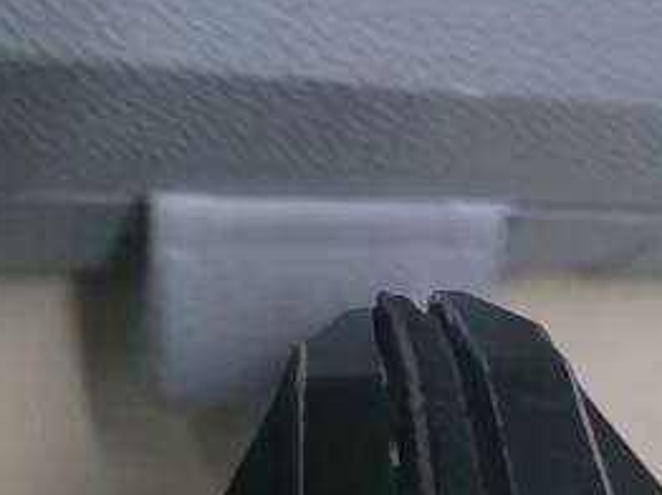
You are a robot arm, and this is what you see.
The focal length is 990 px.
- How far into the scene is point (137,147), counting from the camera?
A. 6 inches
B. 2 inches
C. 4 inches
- C.
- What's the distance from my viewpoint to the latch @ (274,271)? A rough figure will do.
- 4 inches
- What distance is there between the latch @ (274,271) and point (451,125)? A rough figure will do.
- 1 inch
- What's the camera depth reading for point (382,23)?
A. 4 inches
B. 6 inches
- A.
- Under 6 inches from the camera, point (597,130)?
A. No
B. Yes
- B.
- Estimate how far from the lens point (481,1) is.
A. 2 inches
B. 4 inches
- B.
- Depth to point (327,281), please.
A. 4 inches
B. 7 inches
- A.
